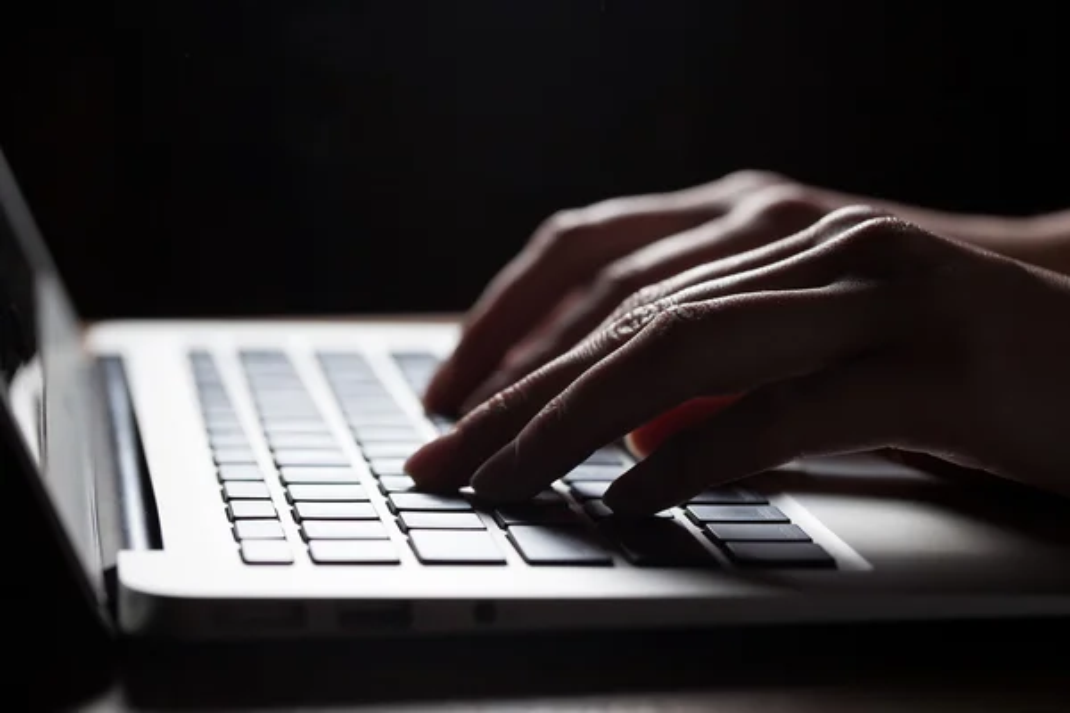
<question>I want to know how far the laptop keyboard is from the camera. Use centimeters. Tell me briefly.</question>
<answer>Looks like 40.3cm.</answer>
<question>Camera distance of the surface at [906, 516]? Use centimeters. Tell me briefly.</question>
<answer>42.5cm.</answer>
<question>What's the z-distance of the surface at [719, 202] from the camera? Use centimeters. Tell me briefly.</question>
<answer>Its depth is about 58.3cm.</answer>
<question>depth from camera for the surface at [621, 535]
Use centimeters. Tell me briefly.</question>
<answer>Looks like 39.7cm.</answer>
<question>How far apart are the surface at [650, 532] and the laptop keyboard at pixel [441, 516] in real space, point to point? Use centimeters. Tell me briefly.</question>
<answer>I get 3.7cm.</answer>
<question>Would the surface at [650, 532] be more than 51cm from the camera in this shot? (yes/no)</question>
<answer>no</answer>
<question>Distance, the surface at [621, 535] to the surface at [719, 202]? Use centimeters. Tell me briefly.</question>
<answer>Looks like 20.2cm.</answer>
